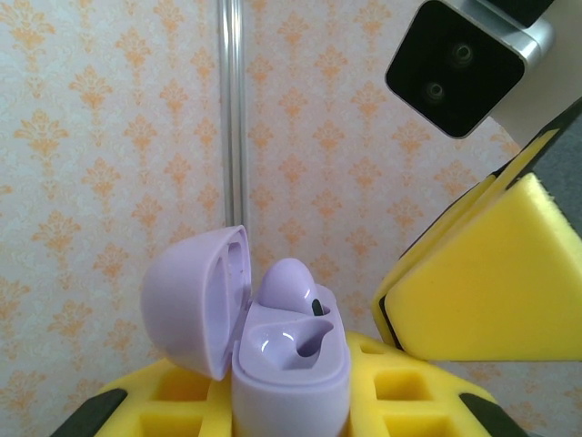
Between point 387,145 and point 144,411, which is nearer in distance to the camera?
point 144,411

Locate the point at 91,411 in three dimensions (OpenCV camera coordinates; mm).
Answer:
(-31, 30, 56)

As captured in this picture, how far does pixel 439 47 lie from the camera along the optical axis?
12.3cm

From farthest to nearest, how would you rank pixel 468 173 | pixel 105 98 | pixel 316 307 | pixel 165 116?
pixel 165 116 → pixel 468 173 → pixel 105 98 → pixel 316 307

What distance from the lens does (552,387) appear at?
0.536 metres

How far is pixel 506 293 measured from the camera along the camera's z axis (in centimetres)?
6.4

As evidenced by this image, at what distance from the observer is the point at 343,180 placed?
0.635m

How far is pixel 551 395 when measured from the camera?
1.766 feet

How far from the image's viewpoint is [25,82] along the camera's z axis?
0.407m

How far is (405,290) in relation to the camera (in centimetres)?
7.4

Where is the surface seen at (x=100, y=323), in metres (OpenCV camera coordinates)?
(-0.277, 0.155, 0.528)

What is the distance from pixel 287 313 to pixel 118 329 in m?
0.570

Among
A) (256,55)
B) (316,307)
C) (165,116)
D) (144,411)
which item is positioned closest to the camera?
(144,411)

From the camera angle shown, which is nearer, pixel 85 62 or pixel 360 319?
pixel 85 62

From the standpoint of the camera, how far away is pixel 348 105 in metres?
0.603

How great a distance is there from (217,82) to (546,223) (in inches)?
27.28

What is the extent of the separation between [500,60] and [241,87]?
2.064 feet

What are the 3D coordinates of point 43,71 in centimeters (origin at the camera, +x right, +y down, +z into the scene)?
(-28.9, -17.5, 42.1)

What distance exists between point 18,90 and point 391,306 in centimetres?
49.0

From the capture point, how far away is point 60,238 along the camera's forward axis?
46.3 cm

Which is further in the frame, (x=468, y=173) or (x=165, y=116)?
(x=165, y=116)

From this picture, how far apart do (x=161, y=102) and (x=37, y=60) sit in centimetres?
18.1
